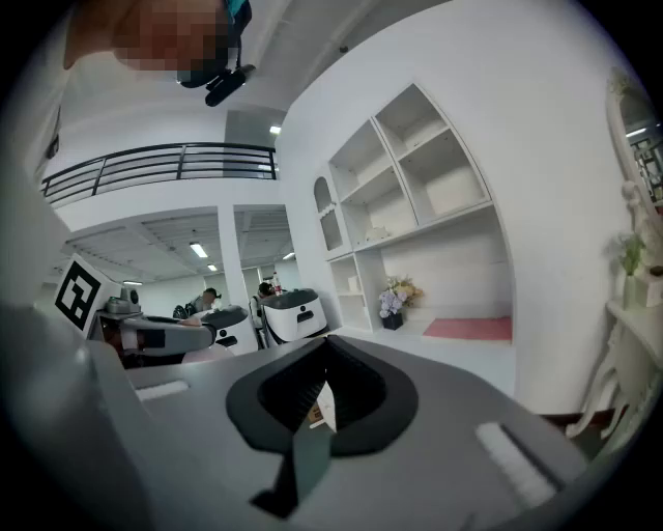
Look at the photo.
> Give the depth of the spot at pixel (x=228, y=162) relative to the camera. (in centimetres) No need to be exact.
195 cm.
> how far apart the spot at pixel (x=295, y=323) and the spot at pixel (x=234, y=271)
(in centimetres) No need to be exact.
104 cm
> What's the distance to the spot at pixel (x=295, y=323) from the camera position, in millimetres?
Depth: 1276 mm.
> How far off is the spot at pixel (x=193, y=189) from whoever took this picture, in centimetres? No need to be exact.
About 152 cm.
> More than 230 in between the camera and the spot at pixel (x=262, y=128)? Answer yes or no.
no
